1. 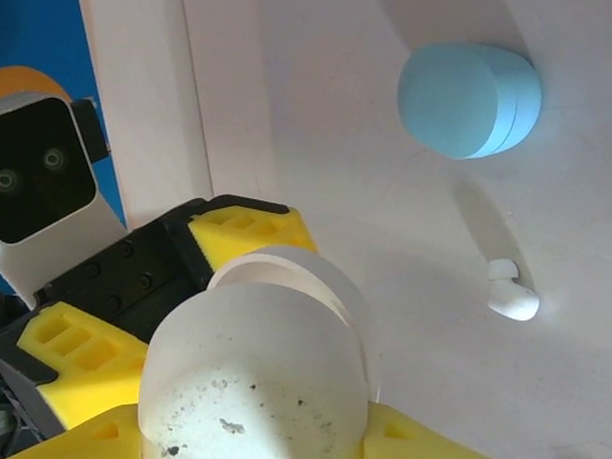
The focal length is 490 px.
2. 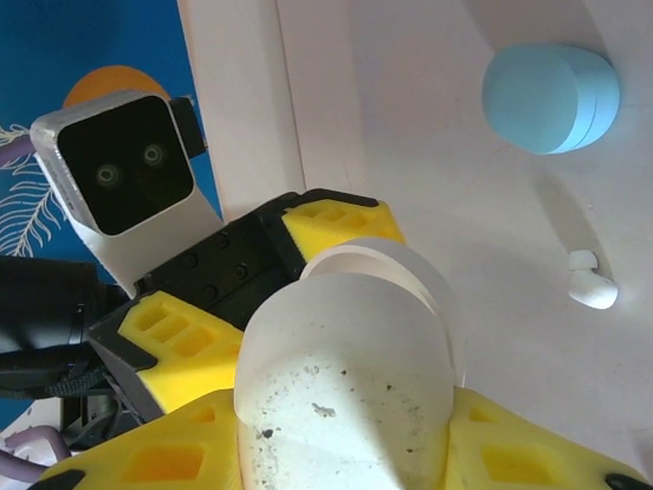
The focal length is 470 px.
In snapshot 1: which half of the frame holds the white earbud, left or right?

right

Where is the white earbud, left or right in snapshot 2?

right

